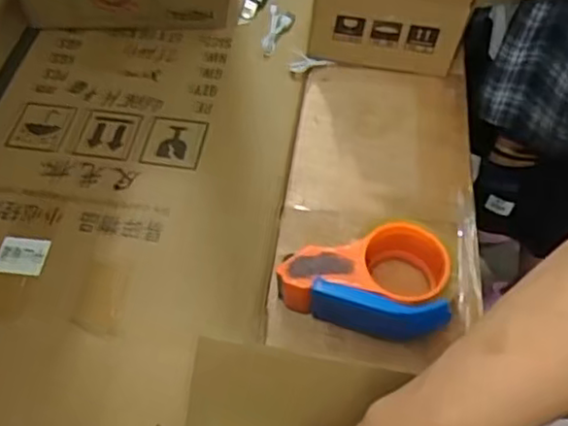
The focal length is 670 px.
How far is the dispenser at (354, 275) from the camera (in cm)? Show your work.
Edges: (276, 277), (451, 277)
Actual span: about 16.2 cm
Span in pixels = 451 - 276 = 175 px
Depth = focal length * actual span / span in pixels = 670 * 16.2 / 175 = 62.0 cm
